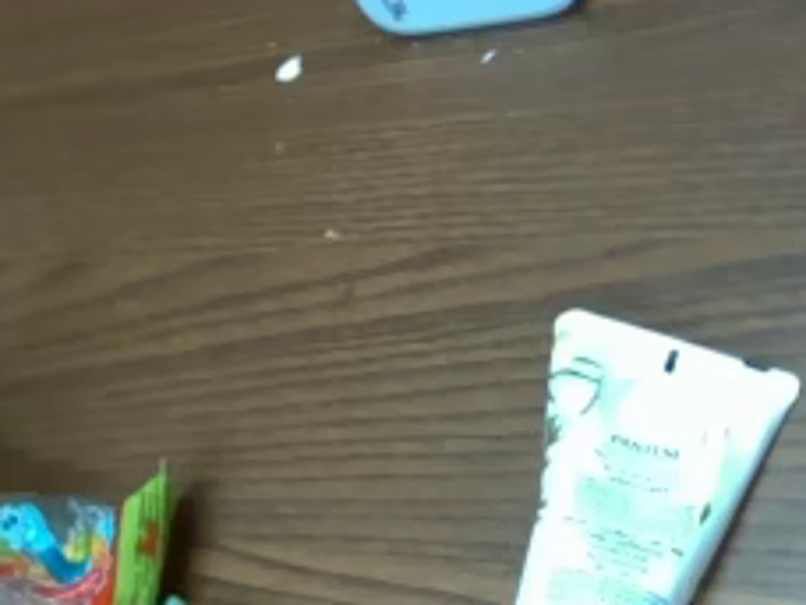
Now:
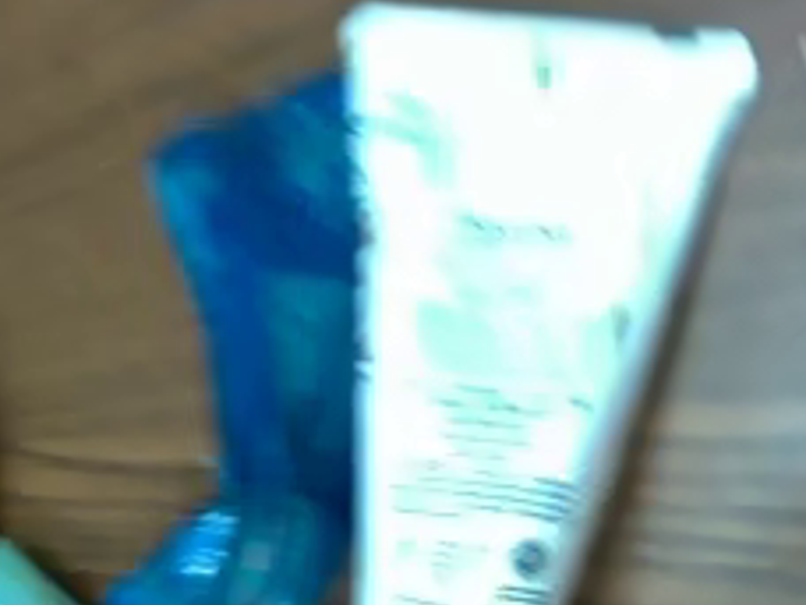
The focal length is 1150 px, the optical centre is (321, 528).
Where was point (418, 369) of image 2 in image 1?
[576, 513]
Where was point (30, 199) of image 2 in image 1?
[281, 374]
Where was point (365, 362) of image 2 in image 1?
[540, 508]
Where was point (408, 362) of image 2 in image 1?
[570, 508]
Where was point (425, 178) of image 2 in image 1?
[595, 407]
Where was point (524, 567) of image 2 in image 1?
out of view
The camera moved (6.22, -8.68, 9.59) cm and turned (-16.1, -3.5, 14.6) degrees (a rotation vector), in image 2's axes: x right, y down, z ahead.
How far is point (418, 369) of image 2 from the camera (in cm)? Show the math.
In image 1: (576, 513)
Lens distortion: small
Without the rotation = (576, 513) rotated by (16.1, 3.5, -14.6) degrees = (610, 101)
Disparity in y = 101 − 369 = -268 px
Pixels from centre = 101 − 528 = -427 px
Depth = (focal length × move down − pixels from centre × move ahead) ÷ disparity = (1150 × (-8.68) − (-427) × 9.59) ÷ (-268) = (-9982 − (-4094.93)) ÷ (-268) = -5887.07 ÷ (-268) = 22.0 cm
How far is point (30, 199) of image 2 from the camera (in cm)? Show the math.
In image 1: (281, 374)
Lens distortion: small
Without the rotation = (281, 374) rotated by (16.1, 3.5, -14.6) degrees = (267, 34)
Disparity in x = 267 − 30 = 237 px
Pixels from centre = 267 − 321 = -54 px
Depth = (focal length × move right − pixels from centre × move ahead) ÷ disparity = (1150 × 6.22 − (-54) × 9.59) ÷ 237 = (7153 − (-517.86)) ÷ 237 = 7670.86 ÷ 237 = 32.4 cm
